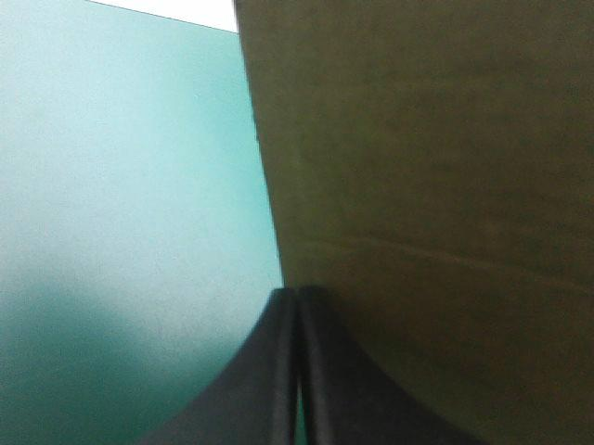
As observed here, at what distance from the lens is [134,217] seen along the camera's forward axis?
1.471 ft

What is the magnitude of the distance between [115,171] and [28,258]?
0.429 feet

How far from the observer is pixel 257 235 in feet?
1.872

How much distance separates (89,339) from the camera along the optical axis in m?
0.357

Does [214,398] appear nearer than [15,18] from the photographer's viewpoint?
Yes

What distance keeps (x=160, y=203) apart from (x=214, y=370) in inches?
6.97

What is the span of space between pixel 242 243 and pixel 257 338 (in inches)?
17.96

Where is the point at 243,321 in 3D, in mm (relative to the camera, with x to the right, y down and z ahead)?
(-52, 127, 480)

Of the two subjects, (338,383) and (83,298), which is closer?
(338,383)

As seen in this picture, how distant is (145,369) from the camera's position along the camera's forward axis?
377mm

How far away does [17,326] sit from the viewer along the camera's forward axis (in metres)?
0.326

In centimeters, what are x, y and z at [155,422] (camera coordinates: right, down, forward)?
(-10.7, 17.4, 36.1)

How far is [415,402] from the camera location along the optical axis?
68mm

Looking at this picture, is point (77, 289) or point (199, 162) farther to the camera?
point (199, 162)

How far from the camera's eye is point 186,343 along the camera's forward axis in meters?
0.417

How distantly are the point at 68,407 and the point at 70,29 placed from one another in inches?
15.86

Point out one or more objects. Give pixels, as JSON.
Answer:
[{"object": "brown board", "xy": [418, 167]}]

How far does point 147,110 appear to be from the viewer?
0.542 m
